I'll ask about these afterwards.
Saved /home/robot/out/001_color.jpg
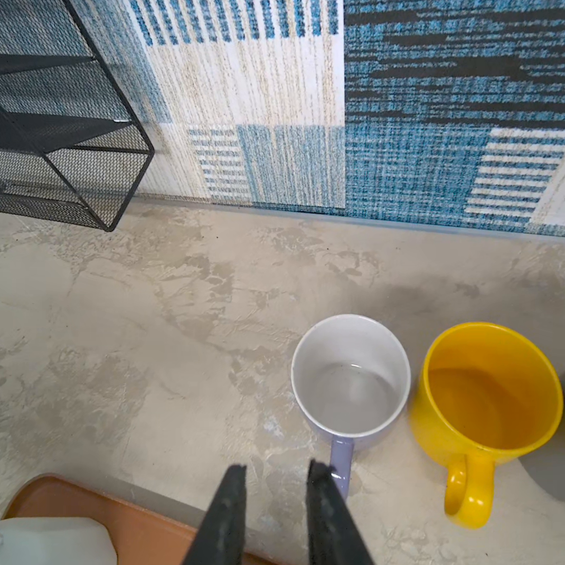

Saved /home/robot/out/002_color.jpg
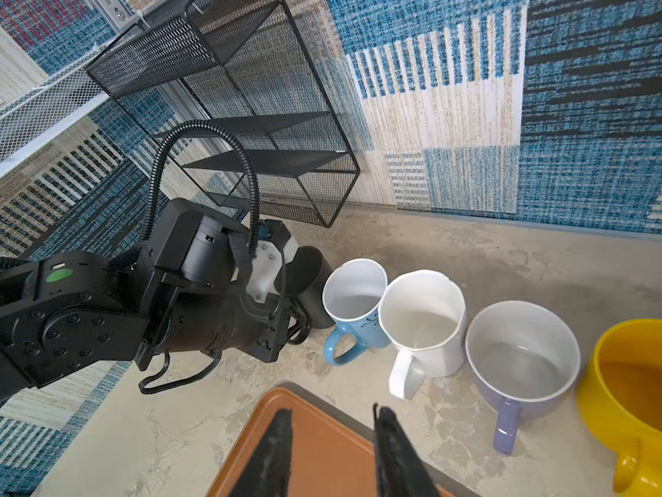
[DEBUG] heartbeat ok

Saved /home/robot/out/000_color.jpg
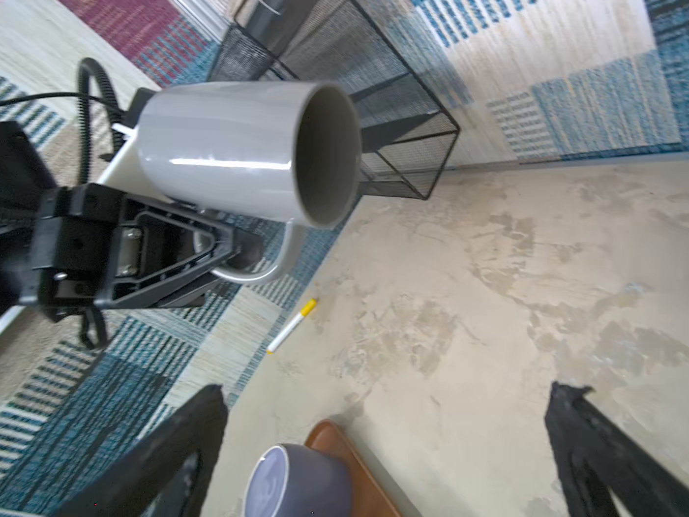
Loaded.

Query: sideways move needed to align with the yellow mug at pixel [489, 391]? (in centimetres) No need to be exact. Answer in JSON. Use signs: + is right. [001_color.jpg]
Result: {"right_cm": 18}
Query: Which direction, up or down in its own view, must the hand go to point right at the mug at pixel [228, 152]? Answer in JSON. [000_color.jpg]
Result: {"value": "up"}
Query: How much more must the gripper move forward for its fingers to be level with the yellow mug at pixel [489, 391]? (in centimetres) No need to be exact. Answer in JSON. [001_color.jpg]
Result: {"value_cm": 17}
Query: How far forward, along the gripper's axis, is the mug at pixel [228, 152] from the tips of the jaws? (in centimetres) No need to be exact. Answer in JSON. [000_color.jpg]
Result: {"value_cm": 11}
